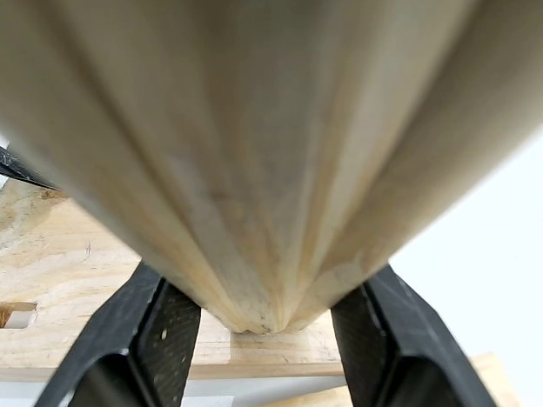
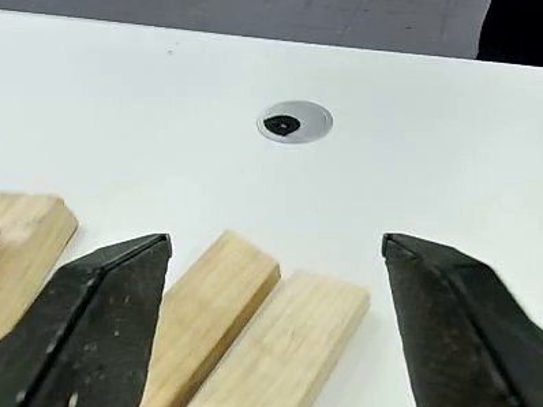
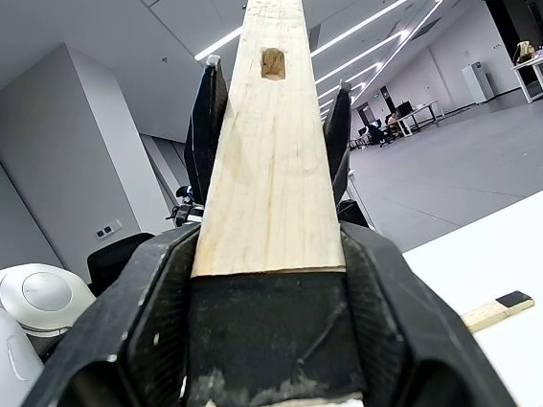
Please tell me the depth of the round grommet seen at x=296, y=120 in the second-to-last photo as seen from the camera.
Approximately 32.6 cm.

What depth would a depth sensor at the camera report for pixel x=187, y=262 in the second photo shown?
Approximately 23.1 cm.

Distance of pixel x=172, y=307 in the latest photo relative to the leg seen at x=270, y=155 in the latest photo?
Approximately 5.6 cm.

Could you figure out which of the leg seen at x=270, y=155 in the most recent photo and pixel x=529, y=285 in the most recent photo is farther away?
Pixel x=529, y=285 in the most recent photo.

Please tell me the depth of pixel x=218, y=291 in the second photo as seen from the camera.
Approximately 19.0 cm.

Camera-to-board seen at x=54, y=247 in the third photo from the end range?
Approximately 12.7 cm.

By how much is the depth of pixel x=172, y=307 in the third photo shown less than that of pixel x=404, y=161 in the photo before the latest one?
22.0 cm.

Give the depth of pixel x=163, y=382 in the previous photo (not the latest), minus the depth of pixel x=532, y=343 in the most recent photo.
-14.1 cm.

